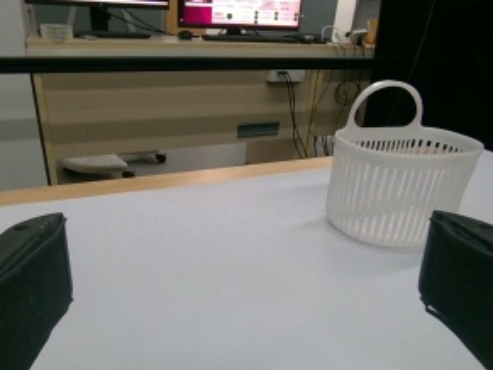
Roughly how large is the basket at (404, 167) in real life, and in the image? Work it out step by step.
Real size ≈ 12.2 cm
Edges: (335, 142), (461, 194)
Apparent size = √((461 − 335)² + (194 − 142)²) = 136 px
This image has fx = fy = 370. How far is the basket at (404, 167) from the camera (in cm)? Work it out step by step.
Depth = focal length × real size / apparent size = 370 × 12.2 / 136 = 33.2 cm
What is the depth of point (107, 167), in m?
1.946
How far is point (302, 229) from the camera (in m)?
0.376
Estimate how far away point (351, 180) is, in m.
0.340
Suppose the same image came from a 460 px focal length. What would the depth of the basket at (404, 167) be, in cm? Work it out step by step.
Depth = focal length × real size / apparent size = 460 × 12.2 / 136 = 41.3 cm
